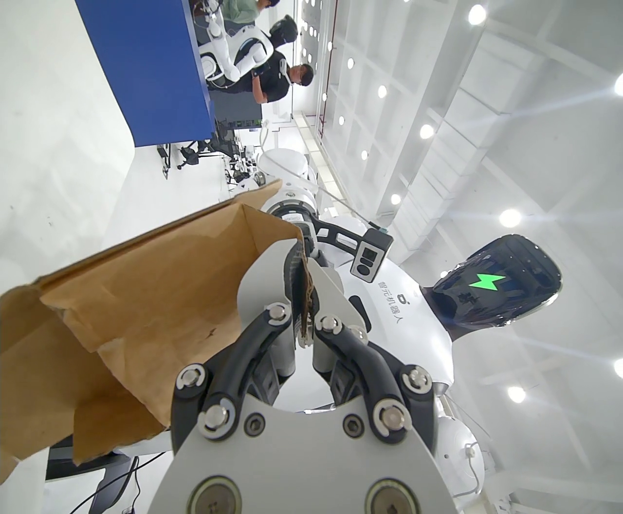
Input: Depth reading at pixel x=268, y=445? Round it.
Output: The camera is 0.05 m from pixel x=268, y=445.
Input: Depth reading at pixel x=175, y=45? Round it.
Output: The camera is 0.78 m from pixel x=175, y=45.
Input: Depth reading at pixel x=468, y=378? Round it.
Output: The camera is 4.53 m from pixel x=468, y=378.
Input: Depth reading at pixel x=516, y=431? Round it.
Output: The camera is 3.72 m from pixel x=516, y=431.
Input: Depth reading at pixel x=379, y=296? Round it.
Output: The camera is 0.40 m from pixel x=379, y=296.
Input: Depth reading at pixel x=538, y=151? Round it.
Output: The camera is 3.21 m from pixel x=538, y=151.
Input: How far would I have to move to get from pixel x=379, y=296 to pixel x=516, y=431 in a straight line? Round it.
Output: 5.71 m or so.
